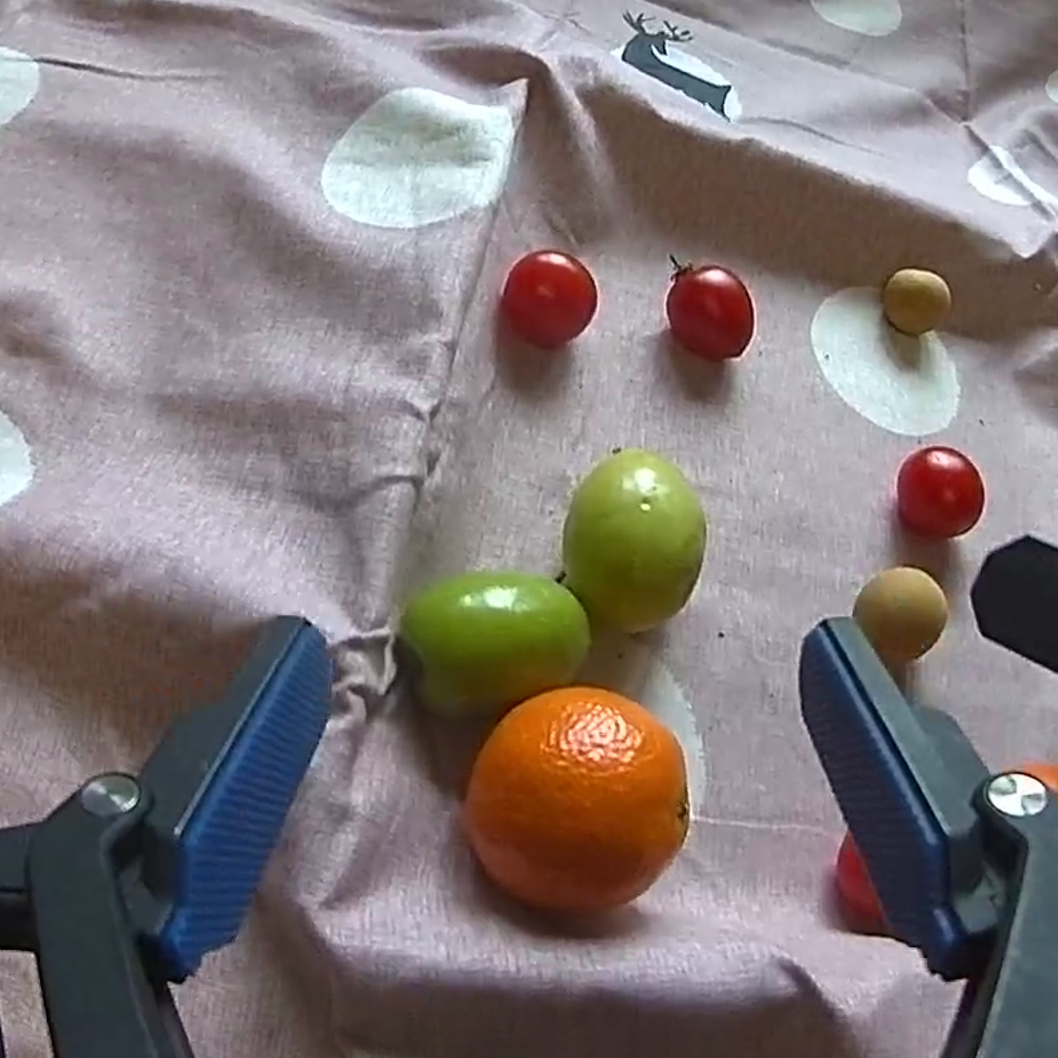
If the robot picked up the pink spotted cloth at 82,340, which horizontal direction would it need to carry it to reach the green fruit at 638,527?
=> right
Does the green fruit at 638,527 span less than 2 cm in width?
=> No
Direction in the image for moving the pink spotted cloth at 82,340 to the green fruit at 638,527? Answer up or down.
=> down
